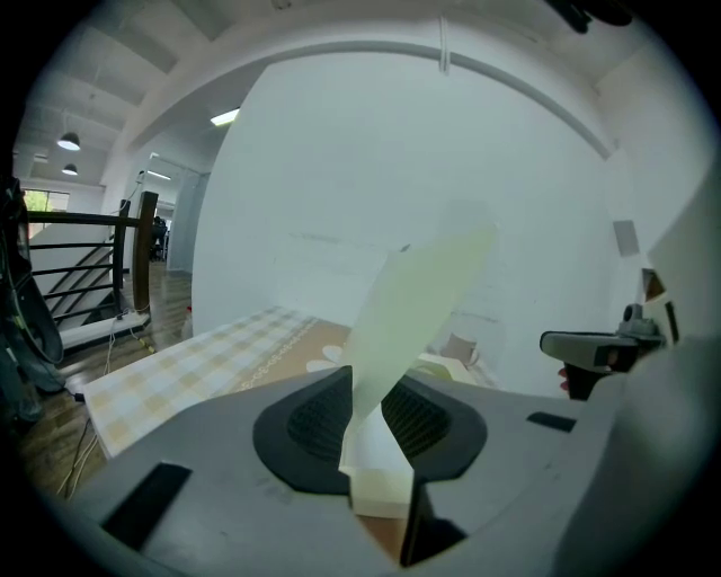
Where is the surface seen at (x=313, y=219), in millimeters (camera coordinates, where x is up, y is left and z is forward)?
(240, 174, 562)

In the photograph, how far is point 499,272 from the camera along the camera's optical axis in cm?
50.8

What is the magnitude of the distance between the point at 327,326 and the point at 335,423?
1.600 feet

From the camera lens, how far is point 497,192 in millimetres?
473

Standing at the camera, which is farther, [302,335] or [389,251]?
[389,251]

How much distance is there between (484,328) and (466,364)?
194mm

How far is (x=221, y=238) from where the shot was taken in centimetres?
61.9

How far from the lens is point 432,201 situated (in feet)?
1.671

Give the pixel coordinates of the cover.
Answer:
(417, 304)

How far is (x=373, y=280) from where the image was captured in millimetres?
561

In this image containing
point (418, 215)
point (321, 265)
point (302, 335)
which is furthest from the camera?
point (321, 265)

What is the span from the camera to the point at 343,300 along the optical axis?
1.912ft

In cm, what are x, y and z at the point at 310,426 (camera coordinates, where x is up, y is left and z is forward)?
(-6.3, 2.4, 6.2)

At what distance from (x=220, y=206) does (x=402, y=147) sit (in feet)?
2.682

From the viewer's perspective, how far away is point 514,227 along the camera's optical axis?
481 mm

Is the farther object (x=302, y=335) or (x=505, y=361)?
(x=505, y=361)

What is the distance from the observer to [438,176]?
0.495 m

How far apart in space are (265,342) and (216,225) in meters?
0.651
